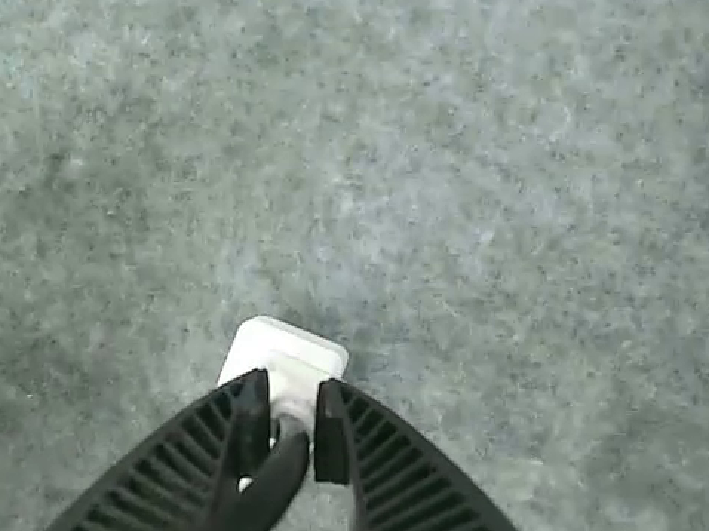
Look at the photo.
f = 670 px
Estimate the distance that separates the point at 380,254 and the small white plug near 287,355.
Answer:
0.046 m.
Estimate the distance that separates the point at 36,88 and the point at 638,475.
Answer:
0.211 m.
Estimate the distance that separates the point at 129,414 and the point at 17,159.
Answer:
0.085 m.
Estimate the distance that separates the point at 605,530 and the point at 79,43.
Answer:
0.211 m.
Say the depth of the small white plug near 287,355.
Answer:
0.167 m.
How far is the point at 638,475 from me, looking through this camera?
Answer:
0.187 m.
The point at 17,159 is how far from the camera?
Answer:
0.205 m.
